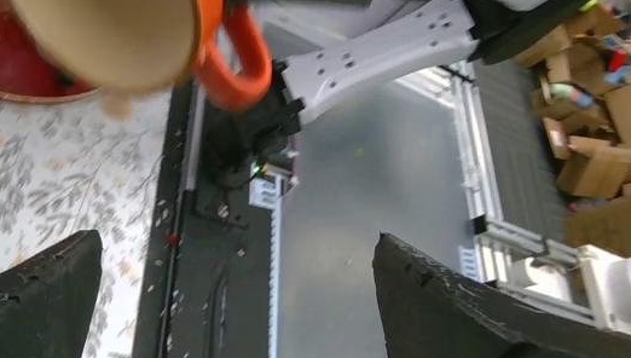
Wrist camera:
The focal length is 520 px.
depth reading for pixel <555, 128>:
122 inches.
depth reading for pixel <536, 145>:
119 inches.
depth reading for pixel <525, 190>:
108 inches.
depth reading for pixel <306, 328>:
24 inches.
